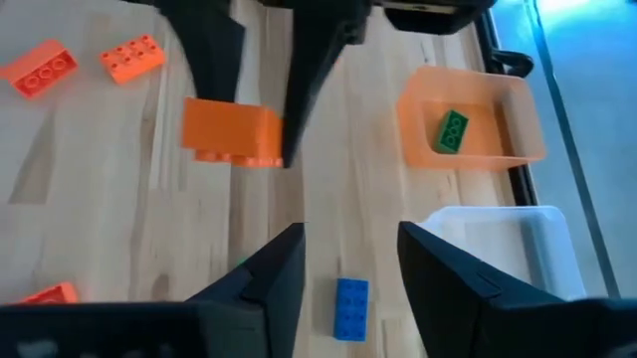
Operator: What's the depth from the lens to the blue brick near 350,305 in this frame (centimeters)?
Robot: 35.6 cm
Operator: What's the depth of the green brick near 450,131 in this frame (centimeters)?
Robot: 45.5 cm
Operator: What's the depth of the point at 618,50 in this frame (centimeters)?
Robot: 210.5 cm
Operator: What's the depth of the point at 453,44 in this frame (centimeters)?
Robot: 53.7 cm
